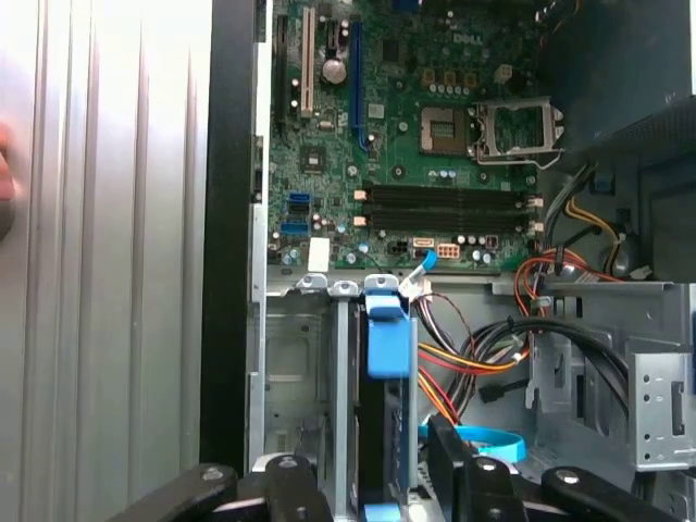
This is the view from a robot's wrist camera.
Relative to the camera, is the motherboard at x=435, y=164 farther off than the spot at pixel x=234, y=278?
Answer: yes
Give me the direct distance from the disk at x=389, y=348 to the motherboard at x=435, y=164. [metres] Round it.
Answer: 0.21
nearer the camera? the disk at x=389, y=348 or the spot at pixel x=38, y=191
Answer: disk at x=389, y=348
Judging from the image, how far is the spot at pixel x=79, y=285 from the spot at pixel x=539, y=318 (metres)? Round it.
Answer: 0.36
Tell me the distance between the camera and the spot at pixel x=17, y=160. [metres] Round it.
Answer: 0.34
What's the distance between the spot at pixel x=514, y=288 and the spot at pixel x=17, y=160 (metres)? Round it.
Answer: 0.42
